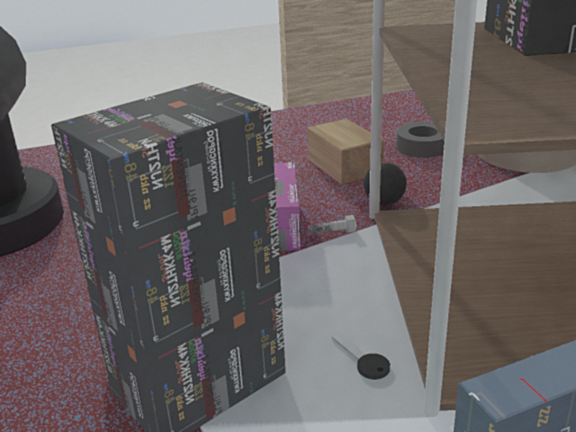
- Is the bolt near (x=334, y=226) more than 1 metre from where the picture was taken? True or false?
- false
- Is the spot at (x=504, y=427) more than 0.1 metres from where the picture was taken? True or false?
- true
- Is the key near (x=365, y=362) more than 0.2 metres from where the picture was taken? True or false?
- true
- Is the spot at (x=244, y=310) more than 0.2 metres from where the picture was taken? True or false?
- true
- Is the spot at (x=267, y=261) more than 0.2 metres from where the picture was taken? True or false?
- true
